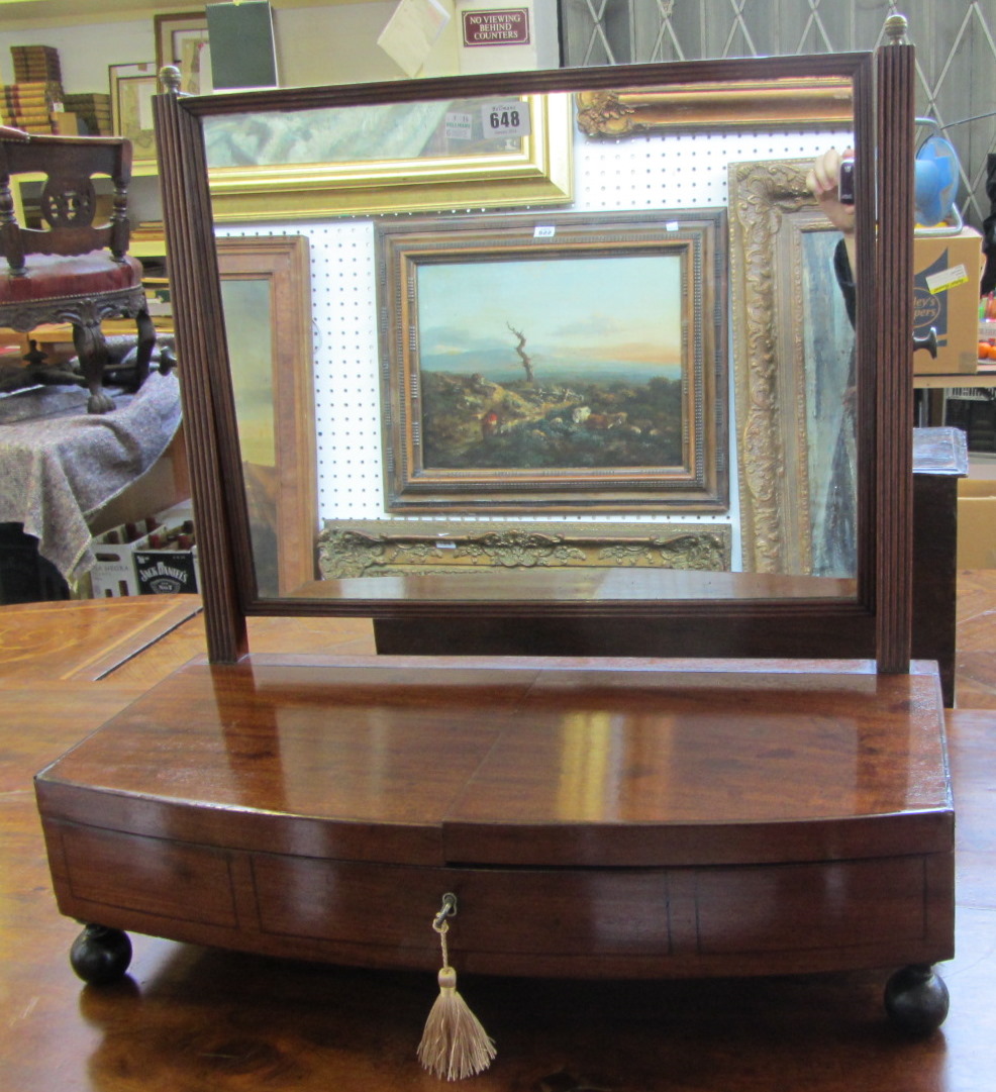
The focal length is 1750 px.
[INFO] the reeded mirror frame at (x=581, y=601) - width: 0.462m
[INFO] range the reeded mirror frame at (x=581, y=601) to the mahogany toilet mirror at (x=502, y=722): 0.128m
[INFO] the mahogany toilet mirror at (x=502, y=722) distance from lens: 1.038m
